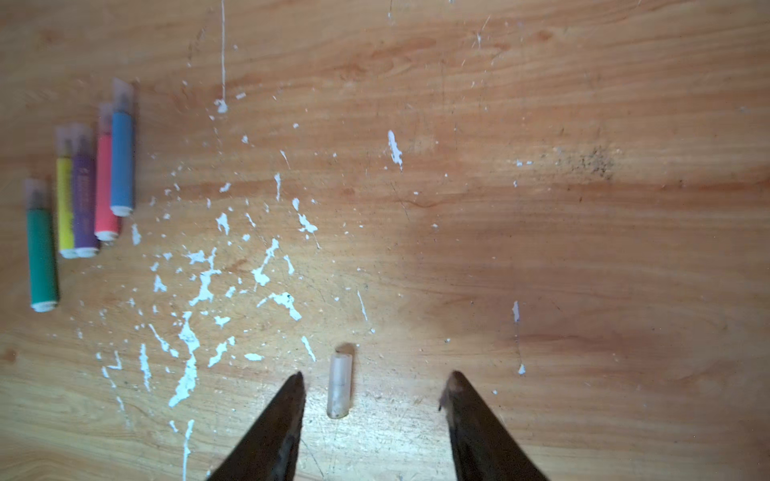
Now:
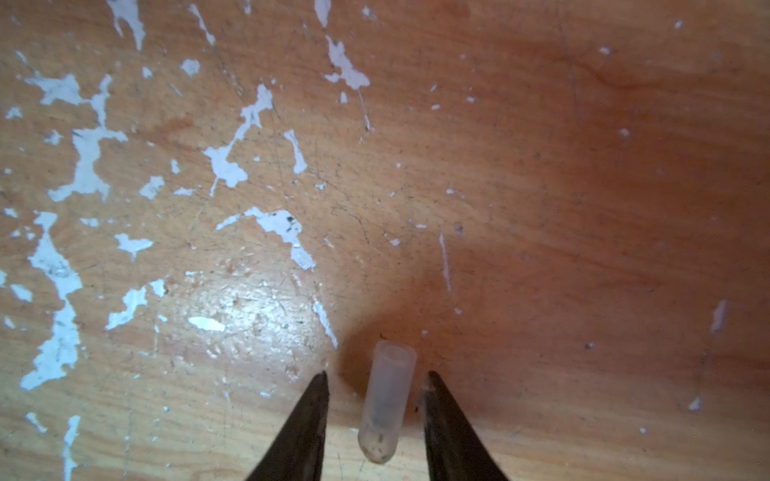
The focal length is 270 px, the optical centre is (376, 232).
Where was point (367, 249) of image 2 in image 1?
[324, 304]
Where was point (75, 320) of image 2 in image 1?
[195, 364]
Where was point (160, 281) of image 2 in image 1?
[232, 337]
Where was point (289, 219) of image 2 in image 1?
[288, 296]
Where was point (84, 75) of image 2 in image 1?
[206, 249]
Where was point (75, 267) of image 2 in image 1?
[197, 336]
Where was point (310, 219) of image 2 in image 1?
[297, 294]
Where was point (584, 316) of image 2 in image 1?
[440, 323]
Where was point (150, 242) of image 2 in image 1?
[229, 318]
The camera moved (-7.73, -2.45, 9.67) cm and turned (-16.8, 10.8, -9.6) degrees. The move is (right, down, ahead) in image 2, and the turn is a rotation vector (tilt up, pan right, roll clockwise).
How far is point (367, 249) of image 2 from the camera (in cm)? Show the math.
Same point in image 1: (324, 304)
Lens distortion: small
Corrected for the turn = (324, 304) rotated by (16.8, -10.8, 9.6) degrees = (266, 211)
Shift in x = 266 - 367 = -101 px
Pixels from centre = 266 - 376 = -110 px
Depth = (focal length * move right - pixels from centre * move ahead) / shift = (270 * (-7.73) - (-110) * 9.67) / (-101) = (-2087.1 - (-1063.7)) / (-101) = -1023.4 / (-101) = 10.1 cm
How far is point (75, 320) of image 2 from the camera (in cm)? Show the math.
Same point in image 1: (195, 364)
Lens distortion: small, but non-square pixels can throw off triangulation
Depth ~ 10.9 cm
